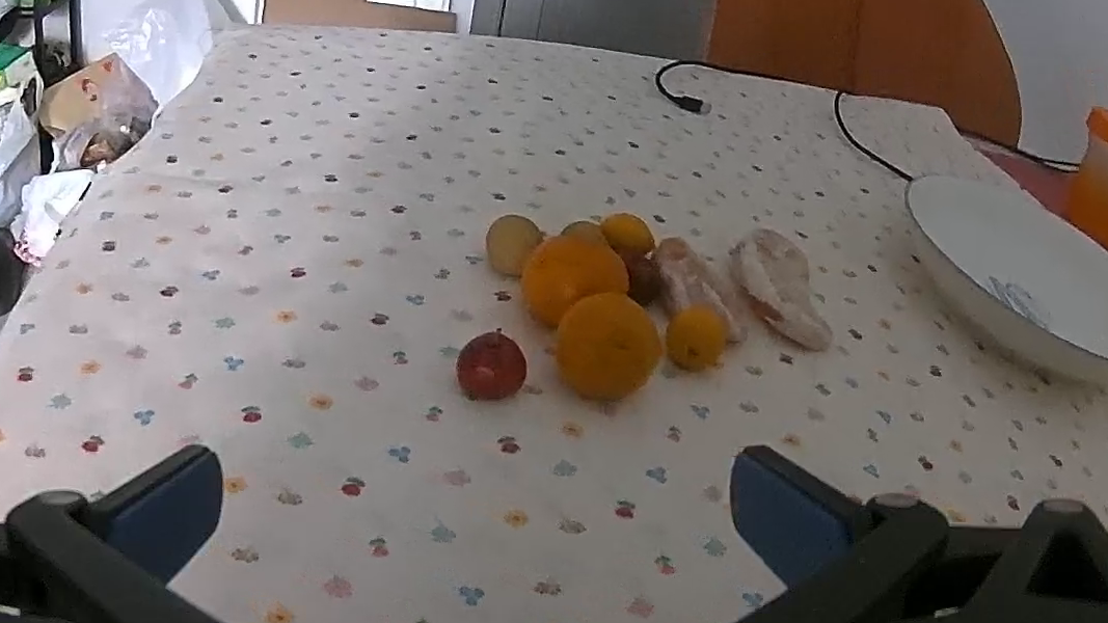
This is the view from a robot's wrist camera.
With the gripper opened to 60 millimeters, will the orange seen at column 606, row 336 fit between the fingers? Write 1 for yes and 0 for no. -> 1
Between the orange seen at column 606, row 336 and the red apple seen at column 491, row 370, what's the distance? Answer in a sentence. -> The Euclidean distance from the orange seen at column 606, row 336 to the red apple seen at column 491, row 370 measures 43 millimeters.
In the real world, how wide is the red apple seen at column 491, row 370? Answer in a sentence. -> The estimated width of the red apple seen at column 491, row 370 is 25 millimeters.
Can you tell how far the orange seen at column 606, row 336 is from the camera? Answer in a sentence. -> The distance from the camera to the orange seen at column 606, row 336 comes out to 275 millimeters.
